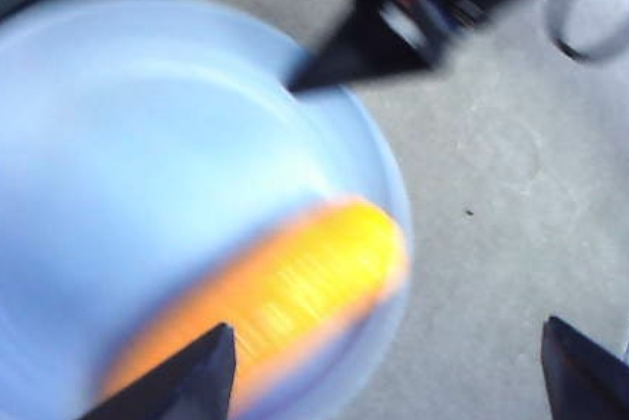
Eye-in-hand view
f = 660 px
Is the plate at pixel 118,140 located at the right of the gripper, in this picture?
no
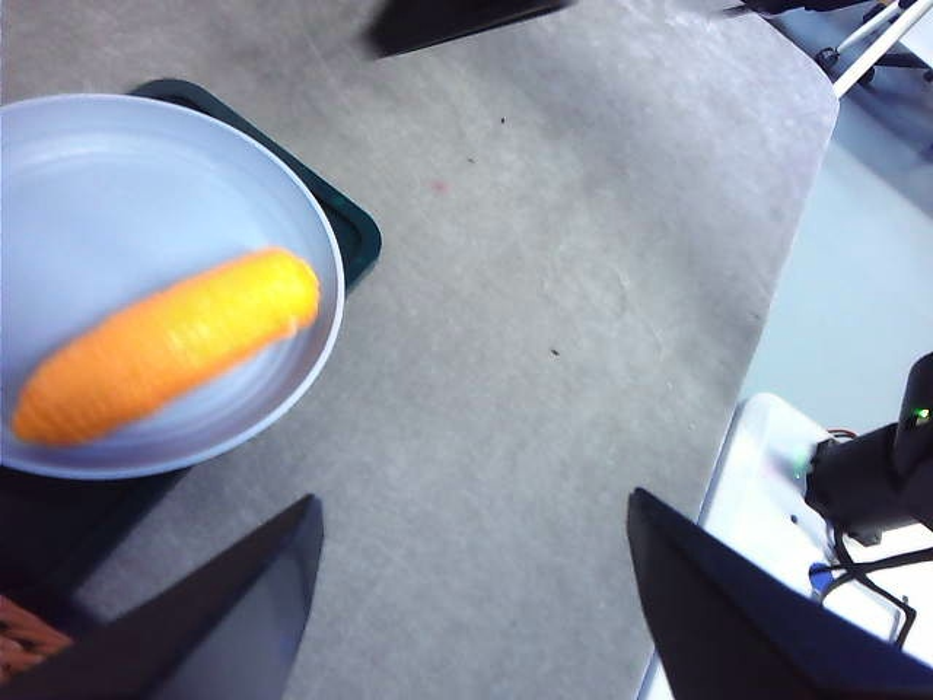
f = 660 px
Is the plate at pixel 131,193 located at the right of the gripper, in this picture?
no
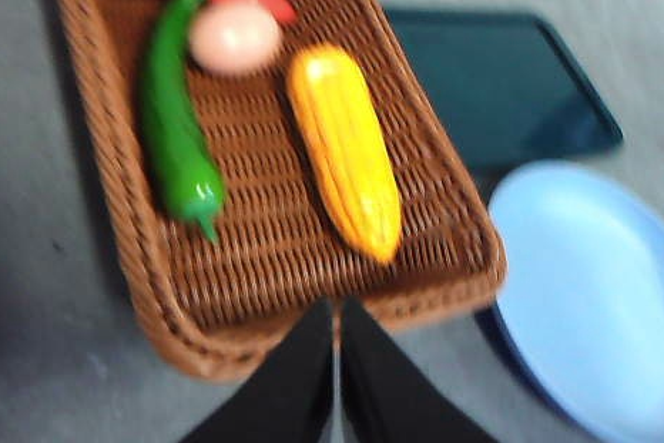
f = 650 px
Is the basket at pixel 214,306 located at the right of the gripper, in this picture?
no
